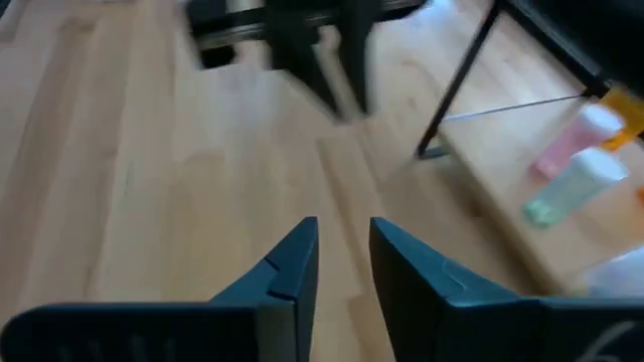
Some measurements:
measured depth of the spot at pixel column 333, row 123: 34.4 centimeters
more distant of the spot at pixel column 389, row 286 / the spot at pixel column 265, row 81: The spot at pixel column 265, row 81
camera range to the spot at pixel column 419, row 287: 7.0 centimeters
the spot at pixel column 240, row 192 depth estimate: 28.2 centimeters
